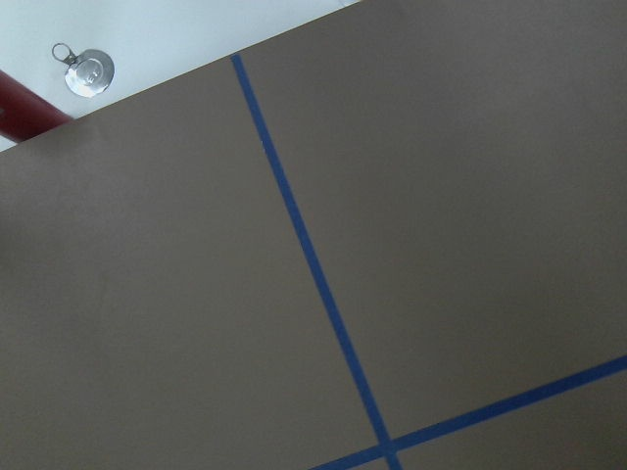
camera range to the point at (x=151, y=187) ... 43.6 cm.
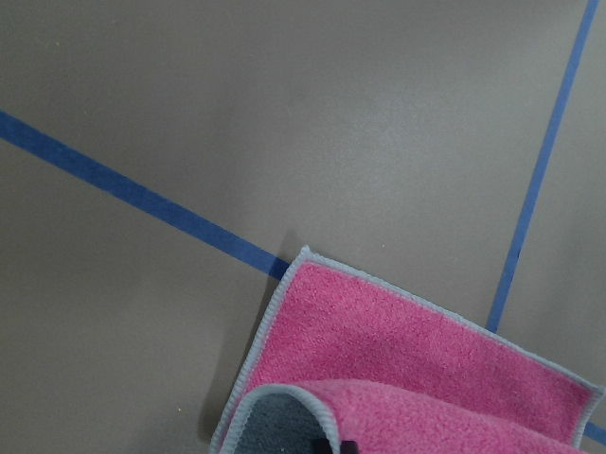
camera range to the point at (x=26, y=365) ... 18.2 cm.
